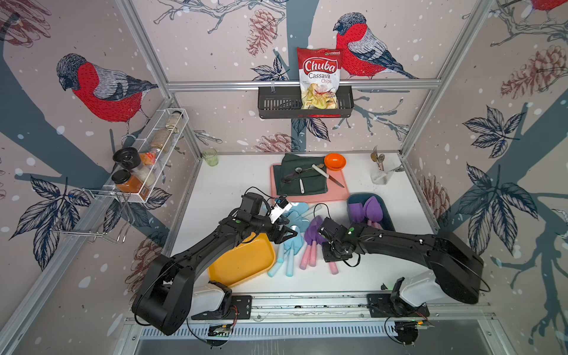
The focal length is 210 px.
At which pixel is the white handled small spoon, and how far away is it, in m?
(301, 186), 1.073 m
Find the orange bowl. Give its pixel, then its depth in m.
(332, 161), 1.131 m
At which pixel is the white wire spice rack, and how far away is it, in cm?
(146, 162), 69.6 cm
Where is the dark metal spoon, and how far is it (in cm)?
(287, 179), 110.2 cm
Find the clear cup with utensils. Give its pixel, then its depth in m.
(378, 174), 1.033 m
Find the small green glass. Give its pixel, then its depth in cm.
(210, 154), 118.6 cm
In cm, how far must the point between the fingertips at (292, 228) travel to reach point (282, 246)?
10.9
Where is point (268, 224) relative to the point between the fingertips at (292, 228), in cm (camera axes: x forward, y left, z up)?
-7.7, 8.3, 3.5
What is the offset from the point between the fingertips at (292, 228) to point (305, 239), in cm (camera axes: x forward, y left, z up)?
9.7, -5.7, -7.2
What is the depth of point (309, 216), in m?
0.97
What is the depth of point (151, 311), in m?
0.41
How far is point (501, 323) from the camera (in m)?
0.72
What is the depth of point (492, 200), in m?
0.73
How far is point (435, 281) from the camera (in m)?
0.46
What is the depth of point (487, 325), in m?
0.71
